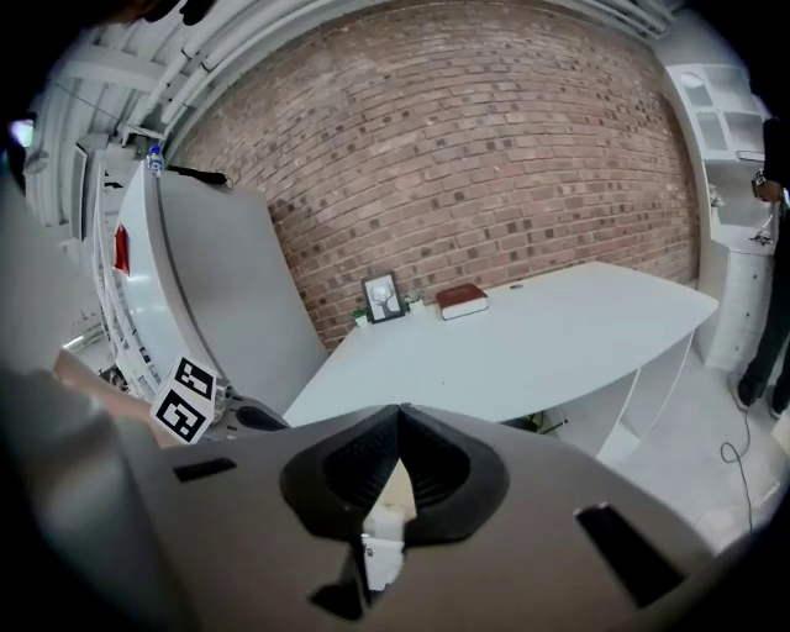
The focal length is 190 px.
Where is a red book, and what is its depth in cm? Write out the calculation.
Position in the image: (464, 299)
Opposite edges: (439, 306), (486, 294)
Size in the image = √((486 − 439)² + (306 − 294)²) = 49 px
Real size ≈ 16.4 cm
Depth = focal length × real size / size in the image = 190 × 16.4 / 49 = 63.6 cm
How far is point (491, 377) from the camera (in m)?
0.325
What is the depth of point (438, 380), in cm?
36.9
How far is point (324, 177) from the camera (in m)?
0.673
